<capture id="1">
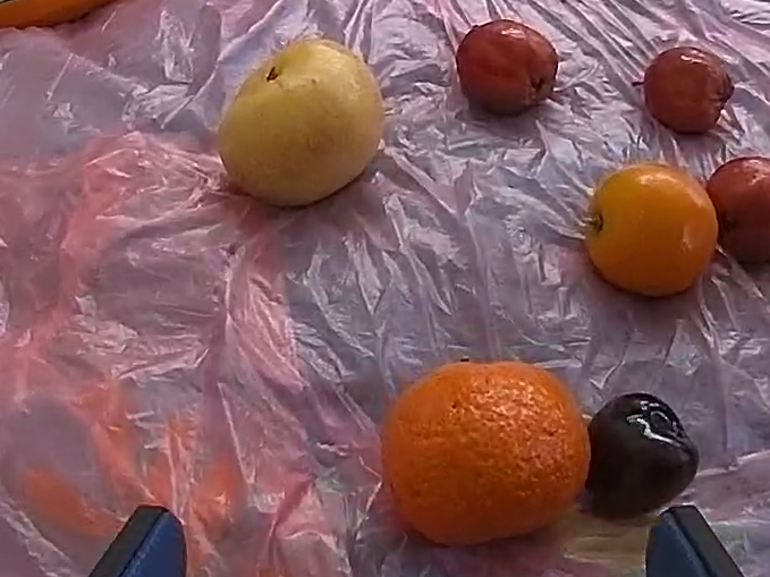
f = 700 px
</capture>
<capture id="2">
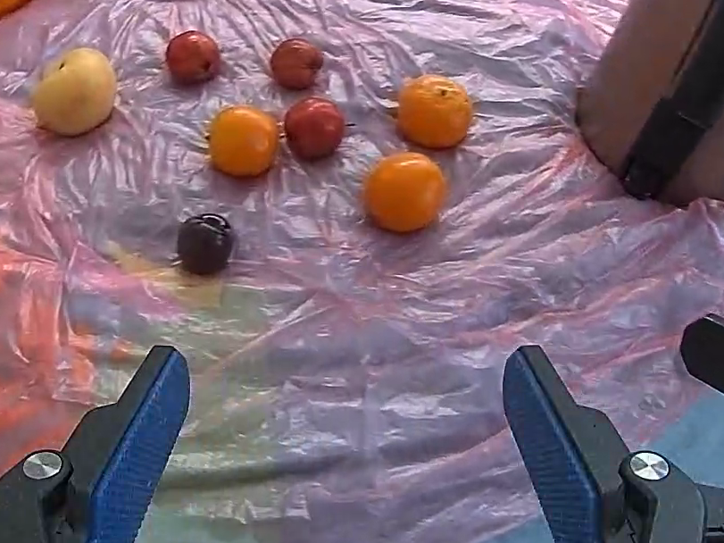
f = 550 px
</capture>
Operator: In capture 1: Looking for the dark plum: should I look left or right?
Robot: Right.
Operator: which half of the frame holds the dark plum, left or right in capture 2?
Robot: Left.
